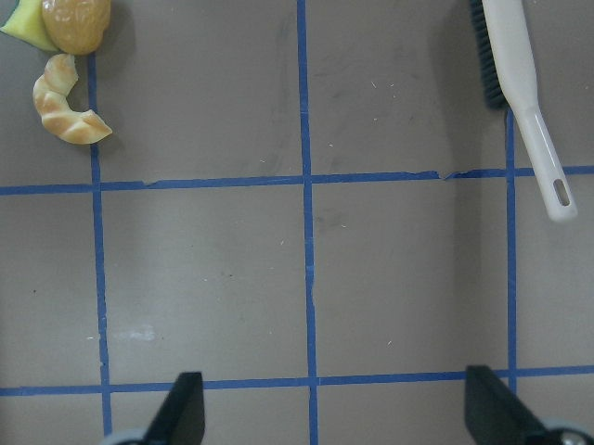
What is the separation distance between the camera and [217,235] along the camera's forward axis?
0.501m

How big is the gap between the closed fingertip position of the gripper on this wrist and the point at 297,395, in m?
0.379

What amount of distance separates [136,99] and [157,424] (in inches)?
17.84

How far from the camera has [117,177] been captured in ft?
1.632

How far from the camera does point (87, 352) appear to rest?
506 millimetres

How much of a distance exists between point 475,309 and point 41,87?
55.3cm

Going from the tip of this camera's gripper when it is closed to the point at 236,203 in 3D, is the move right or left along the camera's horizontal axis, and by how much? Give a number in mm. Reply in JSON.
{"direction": "left", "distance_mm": 84}

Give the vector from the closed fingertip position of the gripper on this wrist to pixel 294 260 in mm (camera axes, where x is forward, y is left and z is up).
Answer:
(342, 16, 15)

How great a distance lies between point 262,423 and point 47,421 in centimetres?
25.6

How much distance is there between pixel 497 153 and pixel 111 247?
0.460m

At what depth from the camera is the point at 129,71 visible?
493mm

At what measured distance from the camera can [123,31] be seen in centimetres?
49.1

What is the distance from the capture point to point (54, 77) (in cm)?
47.0

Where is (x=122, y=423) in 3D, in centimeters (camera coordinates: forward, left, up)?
(51.1, 21.0, -23.7)

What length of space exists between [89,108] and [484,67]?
17.89 inches

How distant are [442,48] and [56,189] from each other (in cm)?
47.3

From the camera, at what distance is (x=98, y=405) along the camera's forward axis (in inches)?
20.07

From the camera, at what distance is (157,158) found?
49.6cm

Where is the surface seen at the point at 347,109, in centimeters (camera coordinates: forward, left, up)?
(49.5, -5.7, 13.2)

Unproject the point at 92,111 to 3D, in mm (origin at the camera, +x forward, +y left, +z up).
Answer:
(472, 226, 124)

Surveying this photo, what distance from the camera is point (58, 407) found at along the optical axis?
51.0cm

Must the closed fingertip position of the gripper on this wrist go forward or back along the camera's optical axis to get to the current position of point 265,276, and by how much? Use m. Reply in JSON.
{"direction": "forward", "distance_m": 0.343}
